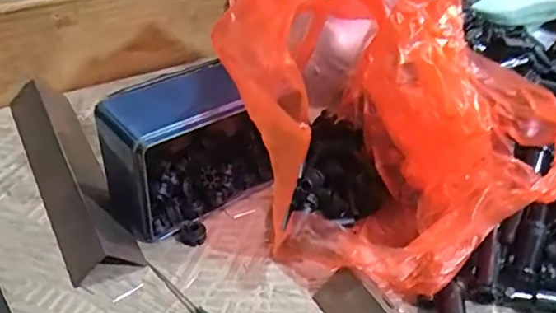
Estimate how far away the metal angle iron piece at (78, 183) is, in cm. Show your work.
Endpoints: (25, 83), (111, 264)
True size ≈ 16.2 cm
Apparent size = √((111 − 25)² + (264 − 83)²) = 200 px
Focal length ≈ 530 px
Distance from the camera = focal length × true size / apparent size = 530 × 16.2 / 200 = 42.9 cm
